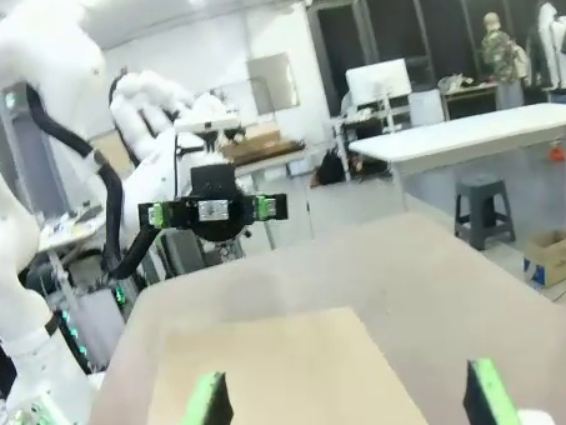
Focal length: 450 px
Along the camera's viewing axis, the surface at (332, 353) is 1.2 feet out.
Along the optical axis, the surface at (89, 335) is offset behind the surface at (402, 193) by 1.7 feet.
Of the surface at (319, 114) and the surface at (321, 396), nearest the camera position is the surface at (321, 396).
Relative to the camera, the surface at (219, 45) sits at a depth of 18.3 feet.
